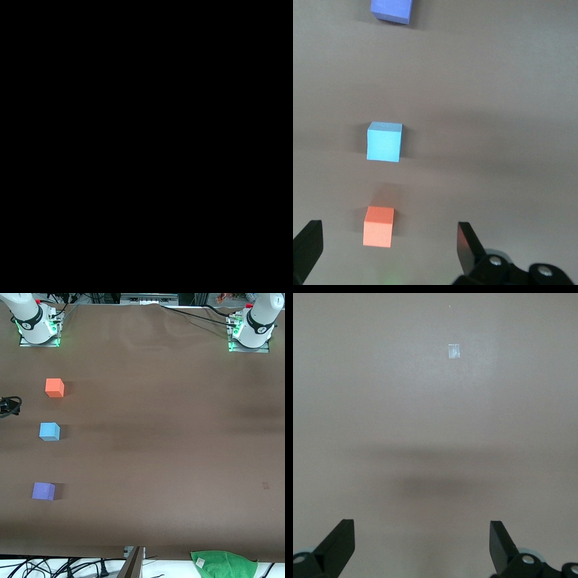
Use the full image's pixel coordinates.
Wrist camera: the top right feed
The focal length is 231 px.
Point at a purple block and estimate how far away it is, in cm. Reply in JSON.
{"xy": [392, 10], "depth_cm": 35.2}
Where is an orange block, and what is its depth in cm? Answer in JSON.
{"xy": [379, 226], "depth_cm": 48.8}
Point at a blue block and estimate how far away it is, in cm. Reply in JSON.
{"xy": [385, 141], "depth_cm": 42.1}
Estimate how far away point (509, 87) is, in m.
0.449
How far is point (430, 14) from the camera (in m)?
0.408
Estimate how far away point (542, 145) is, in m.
0.488
